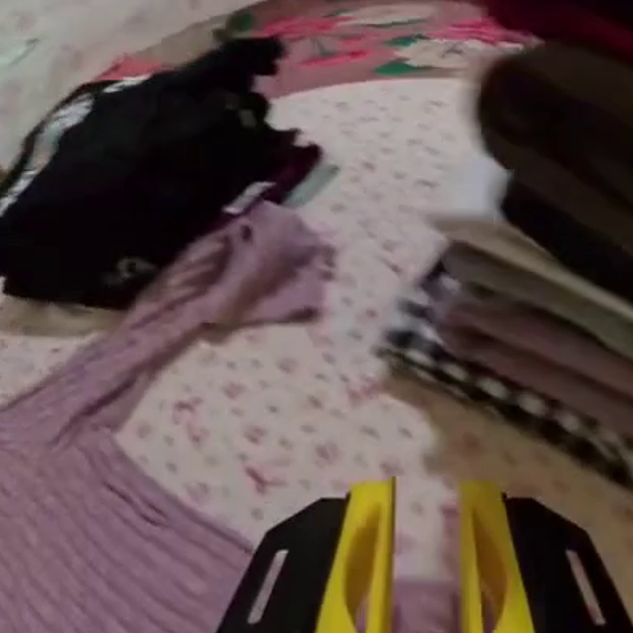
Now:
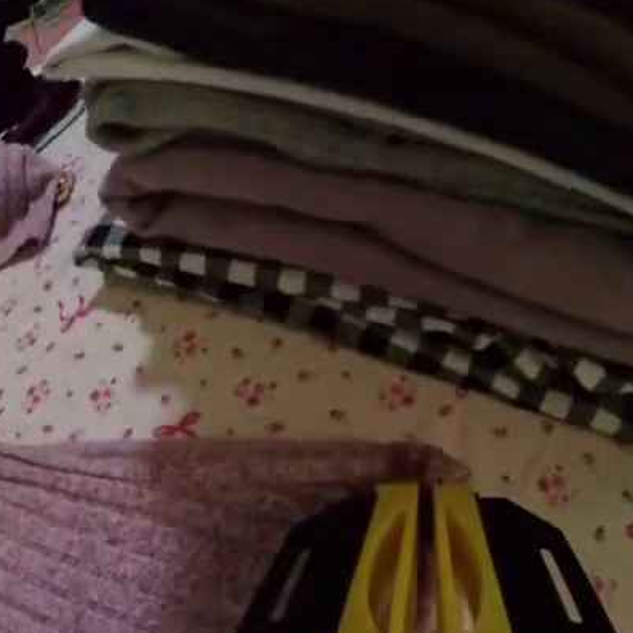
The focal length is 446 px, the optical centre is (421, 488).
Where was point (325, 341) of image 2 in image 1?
[580, 463]
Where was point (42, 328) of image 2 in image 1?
[327, 395]
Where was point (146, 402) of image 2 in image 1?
[432, 483]
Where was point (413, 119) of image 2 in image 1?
out of view
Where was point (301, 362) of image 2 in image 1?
[560, 476]
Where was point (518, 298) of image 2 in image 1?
out of view
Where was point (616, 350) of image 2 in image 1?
out of view
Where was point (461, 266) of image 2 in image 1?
out of view
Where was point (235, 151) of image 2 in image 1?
[563, 328]
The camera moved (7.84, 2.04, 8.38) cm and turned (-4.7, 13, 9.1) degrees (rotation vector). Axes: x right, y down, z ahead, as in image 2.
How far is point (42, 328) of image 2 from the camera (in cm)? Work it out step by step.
In image 1: (327, 395)
Lens distortion: too large to triangulate
Depth ~ 20.0 cm
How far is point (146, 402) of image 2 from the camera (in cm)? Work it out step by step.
In image 1: (432, 483)
Lens distortion: too large to triangulate
Depth ~ 19.4 cm
